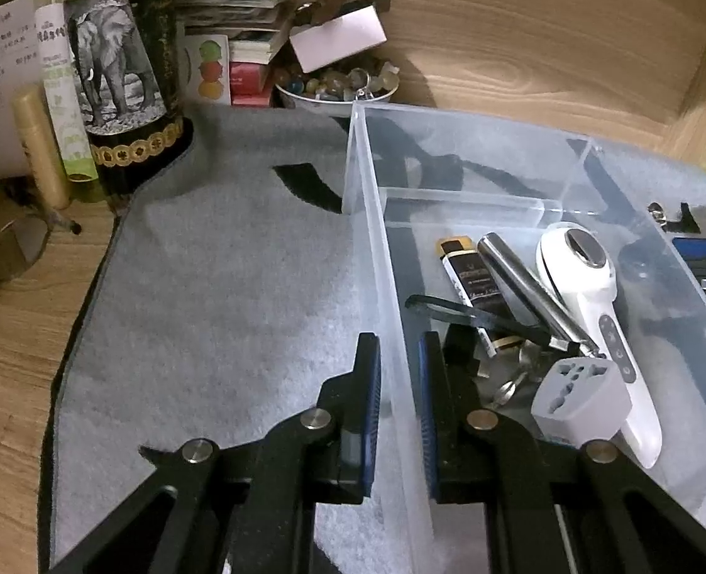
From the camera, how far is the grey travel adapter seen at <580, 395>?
Maybe 0.132 m.
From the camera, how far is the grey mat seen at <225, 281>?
Maybe 0.203 m.
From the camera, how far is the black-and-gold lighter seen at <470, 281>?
Maybe 0.203 m.
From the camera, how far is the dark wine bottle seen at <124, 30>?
Maybe 0.140 m.
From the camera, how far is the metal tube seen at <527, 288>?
Maybe 0.191 m.
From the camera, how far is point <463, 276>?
Maybe 0.205 m.
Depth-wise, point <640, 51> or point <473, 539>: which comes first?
It looks like point <473, 539> is nearer.
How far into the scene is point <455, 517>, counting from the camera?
It's about 0.137 m away.
